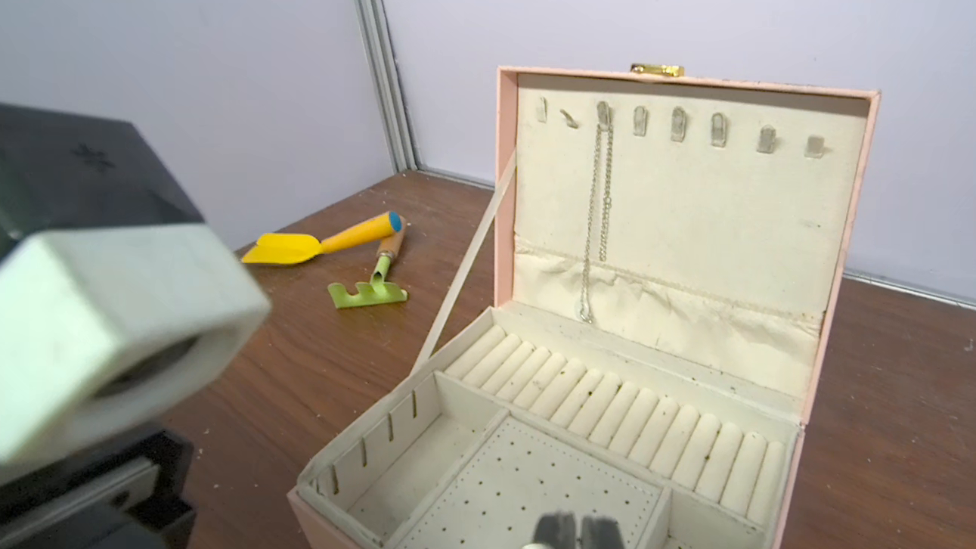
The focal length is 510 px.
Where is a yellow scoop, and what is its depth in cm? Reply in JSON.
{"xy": [277, 246], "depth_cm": 65.8}
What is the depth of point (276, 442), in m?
0.415
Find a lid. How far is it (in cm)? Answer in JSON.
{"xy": [676, 221], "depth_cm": 33.0}
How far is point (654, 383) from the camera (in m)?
0.342
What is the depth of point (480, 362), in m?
0.371
